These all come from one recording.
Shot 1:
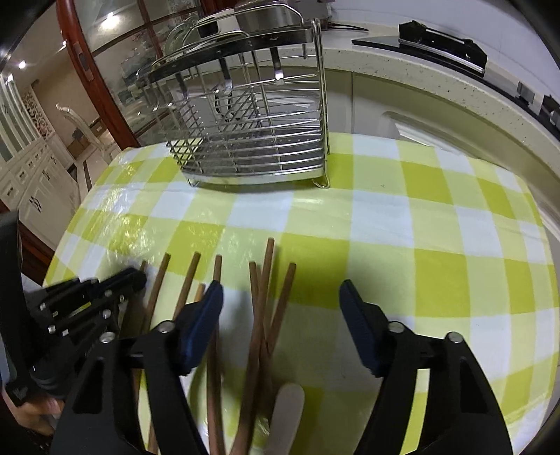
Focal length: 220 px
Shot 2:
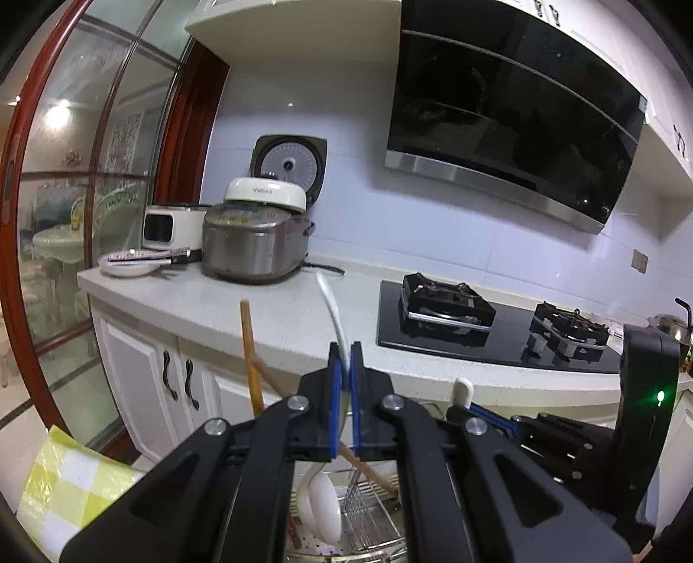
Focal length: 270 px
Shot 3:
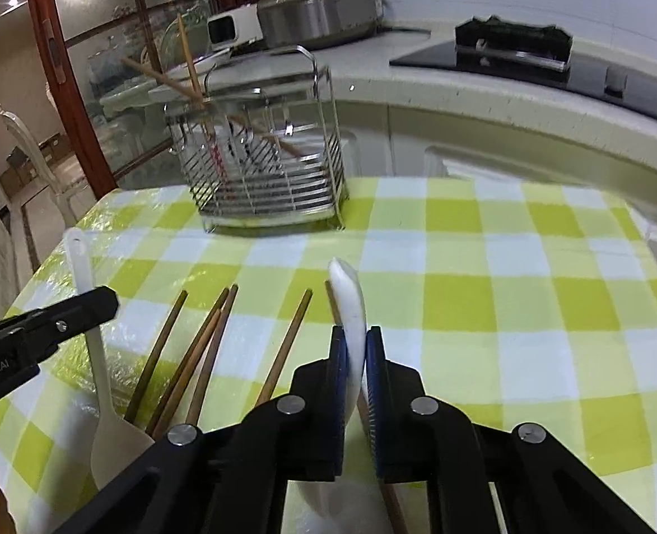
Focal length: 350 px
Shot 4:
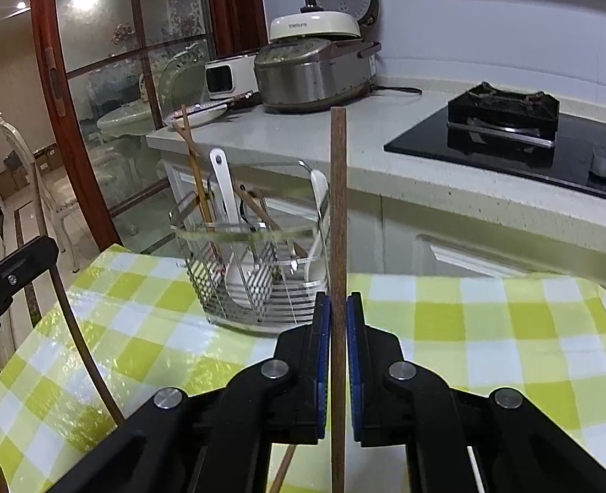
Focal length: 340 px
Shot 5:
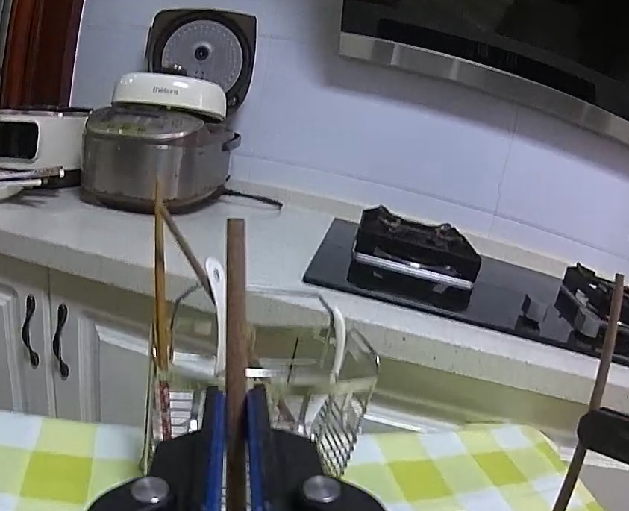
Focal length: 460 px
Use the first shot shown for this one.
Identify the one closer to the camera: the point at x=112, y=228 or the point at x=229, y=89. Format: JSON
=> {"value": "point at x=229, y=89"}
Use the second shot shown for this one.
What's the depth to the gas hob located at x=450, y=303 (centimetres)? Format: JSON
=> {"value_cm": 55.3}
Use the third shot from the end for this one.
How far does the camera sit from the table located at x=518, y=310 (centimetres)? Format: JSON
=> {"value_cm": 23.6}
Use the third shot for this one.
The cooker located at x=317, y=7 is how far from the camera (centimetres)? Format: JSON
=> {"value_cm": 62.3}
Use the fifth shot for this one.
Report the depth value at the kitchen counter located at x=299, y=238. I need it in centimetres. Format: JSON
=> {"value_cm": 80.9}
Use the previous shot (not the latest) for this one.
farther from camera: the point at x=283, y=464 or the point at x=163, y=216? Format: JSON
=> {"value": "point at x=163, y=216"}
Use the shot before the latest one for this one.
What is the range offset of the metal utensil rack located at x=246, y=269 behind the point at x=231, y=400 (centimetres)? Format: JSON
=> {"value_cm": 23.9}
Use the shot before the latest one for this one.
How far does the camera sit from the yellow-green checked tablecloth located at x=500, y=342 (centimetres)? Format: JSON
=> {"value_cm": 30.6}
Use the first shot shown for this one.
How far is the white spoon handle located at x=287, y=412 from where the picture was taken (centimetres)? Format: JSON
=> {"value_cm": 9.6}
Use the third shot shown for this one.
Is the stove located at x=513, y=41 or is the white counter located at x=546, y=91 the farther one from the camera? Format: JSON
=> {"value": "stove"}
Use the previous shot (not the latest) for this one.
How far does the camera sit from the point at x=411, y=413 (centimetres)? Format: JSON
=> {"value_cm": 6.7}
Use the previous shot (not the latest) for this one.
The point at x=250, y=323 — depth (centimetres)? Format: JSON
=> {"value_cm": 35.2}
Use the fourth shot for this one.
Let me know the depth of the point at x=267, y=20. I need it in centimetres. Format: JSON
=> {"value_cm": 111.4}
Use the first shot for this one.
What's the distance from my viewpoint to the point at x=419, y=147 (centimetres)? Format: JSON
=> {"value_cm": 22.1}
